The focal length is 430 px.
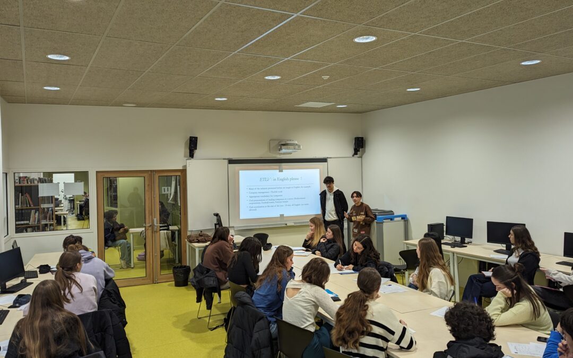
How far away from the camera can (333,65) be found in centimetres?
476

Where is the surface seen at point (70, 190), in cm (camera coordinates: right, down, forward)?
(-364, 19, 730)

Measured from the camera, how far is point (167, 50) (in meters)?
3.96

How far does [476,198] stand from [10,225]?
7227mm

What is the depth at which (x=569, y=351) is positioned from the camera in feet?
7.82

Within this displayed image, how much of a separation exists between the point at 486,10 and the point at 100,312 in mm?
3668

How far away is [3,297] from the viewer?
14.0 ft

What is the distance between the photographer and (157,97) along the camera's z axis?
661 centimetres

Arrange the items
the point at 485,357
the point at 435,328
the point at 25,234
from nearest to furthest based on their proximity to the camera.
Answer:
the point at 485,357 → the point at 435,328 → the point at 25,234

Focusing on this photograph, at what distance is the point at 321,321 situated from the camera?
4.95m

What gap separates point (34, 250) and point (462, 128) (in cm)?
722

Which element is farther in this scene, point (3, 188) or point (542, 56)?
point (3, 188)

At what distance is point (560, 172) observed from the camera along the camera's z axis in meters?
5.66

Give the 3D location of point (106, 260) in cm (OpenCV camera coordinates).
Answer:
(-319, 145, 767)

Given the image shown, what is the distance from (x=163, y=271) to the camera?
26.3 feet

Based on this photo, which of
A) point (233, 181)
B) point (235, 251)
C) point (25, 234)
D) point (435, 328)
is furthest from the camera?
point (233, 181)

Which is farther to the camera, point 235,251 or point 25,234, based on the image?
point 25,234

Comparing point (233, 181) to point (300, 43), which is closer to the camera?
point (300, 43)

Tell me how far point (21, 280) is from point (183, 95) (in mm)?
3225

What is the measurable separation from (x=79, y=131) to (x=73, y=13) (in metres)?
4.77

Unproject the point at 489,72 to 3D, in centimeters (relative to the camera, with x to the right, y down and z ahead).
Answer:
(253, -132, 536)

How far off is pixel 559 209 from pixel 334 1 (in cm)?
457

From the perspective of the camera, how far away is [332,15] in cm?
314
